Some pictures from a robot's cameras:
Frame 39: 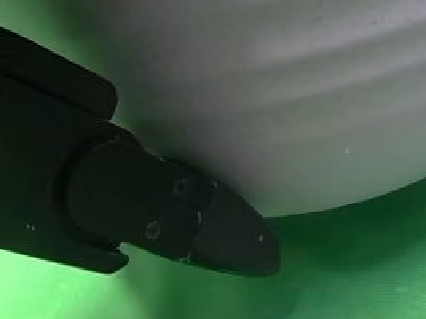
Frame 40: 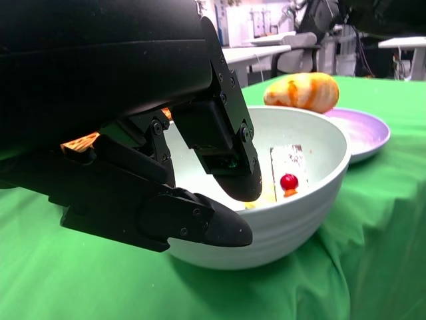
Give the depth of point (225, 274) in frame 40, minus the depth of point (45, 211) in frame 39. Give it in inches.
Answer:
4.8 inches
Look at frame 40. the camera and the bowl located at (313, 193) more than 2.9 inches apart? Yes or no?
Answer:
yes
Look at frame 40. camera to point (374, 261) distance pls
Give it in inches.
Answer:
about 10.8 inches
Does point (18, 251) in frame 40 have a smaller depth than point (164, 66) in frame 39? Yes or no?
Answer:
no
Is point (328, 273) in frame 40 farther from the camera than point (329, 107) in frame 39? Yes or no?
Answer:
yes
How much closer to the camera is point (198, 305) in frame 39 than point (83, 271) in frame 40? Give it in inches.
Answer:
3.3 inches
